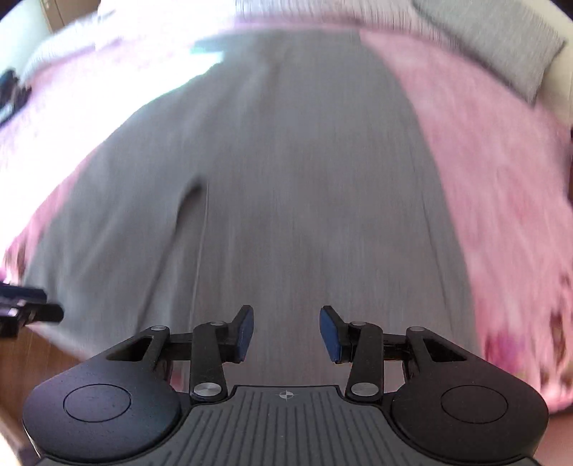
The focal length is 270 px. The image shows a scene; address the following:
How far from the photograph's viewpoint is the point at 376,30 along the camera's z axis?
20.08 inches

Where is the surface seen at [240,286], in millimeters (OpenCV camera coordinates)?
(-34, 30, 192)

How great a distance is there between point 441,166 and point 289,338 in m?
0.26

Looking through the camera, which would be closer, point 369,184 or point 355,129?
point 369,184

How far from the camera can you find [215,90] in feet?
1.13

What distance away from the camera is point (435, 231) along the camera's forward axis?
0.22 m

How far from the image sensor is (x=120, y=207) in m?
0.21

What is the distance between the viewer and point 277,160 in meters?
0.25

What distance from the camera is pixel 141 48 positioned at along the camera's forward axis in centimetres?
48.1

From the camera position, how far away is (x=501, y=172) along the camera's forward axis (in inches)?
10.92

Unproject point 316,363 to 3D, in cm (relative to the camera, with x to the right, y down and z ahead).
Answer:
(2.1, 8.0, 16.9)

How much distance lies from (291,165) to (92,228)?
0.661 feet

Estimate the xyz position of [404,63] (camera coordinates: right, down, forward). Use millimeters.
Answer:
(244, -379, 415)

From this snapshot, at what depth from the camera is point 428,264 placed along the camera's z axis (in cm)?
20.1

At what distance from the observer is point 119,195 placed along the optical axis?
21.5 centimetres

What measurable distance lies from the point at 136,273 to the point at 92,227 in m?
0.08

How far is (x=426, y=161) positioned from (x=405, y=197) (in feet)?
0.27

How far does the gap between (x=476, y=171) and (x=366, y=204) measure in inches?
7.59

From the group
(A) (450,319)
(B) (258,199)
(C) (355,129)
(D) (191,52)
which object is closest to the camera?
(A) (450,319)

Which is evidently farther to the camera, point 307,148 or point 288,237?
point 307,148

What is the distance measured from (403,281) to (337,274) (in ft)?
0.18

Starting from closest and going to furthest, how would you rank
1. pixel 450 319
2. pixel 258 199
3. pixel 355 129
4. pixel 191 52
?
pixel 450 319
pixel 258 199
pixel 355 129
pixel 191 52

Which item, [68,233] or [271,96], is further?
[271,96]
